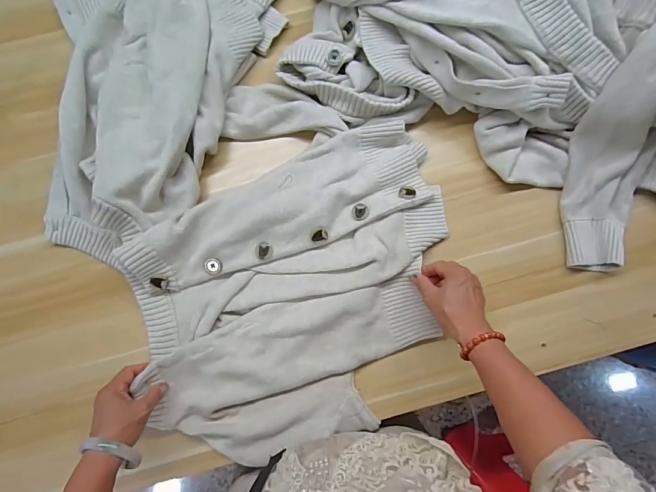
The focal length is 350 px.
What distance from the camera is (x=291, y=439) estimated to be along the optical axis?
52.2cm

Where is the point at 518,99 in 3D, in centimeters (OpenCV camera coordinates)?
(27.6, -21.1, 51.2)

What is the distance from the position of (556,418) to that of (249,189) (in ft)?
1.533

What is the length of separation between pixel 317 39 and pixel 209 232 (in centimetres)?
35.6

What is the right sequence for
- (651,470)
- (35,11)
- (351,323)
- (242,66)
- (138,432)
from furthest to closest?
(651,470)
(35,11)
(242,66)
(351,323)
(138,432)

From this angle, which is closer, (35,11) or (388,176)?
(388,176)

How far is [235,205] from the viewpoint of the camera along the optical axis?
1.731ft

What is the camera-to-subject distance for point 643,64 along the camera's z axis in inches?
18.19

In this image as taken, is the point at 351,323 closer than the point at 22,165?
Yes

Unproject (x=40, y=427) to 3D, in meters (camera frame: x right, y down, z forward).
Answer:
(-0.429, 0.271, 0.529)

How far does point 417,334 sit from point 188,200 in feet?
1.336

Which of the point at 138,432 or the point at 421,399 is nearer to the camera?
the point at 138,432

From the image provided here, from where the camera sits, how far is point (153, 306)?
1.773 feet

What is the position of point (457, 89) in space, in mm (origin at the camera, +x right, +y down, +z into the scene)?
(195, -237, 535)

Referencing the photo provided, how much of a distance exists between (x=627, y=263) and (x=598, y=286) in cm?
5.8

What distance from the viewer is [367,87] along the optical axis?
22.30 inches

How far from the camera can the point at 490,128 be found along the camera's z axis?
1.811ft

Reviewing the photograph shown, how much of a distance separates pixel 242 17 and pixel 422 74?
310 mm

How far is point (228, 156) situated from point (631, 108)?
59.9 centimetres

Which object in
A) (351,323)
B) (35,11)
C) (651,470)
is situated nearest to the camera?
(351,323)

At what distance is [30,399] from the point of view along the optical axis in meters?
0.526

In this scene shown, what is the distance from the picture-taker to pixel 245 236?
0.530 metres

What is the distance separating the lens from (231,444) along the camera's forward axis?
511 mm
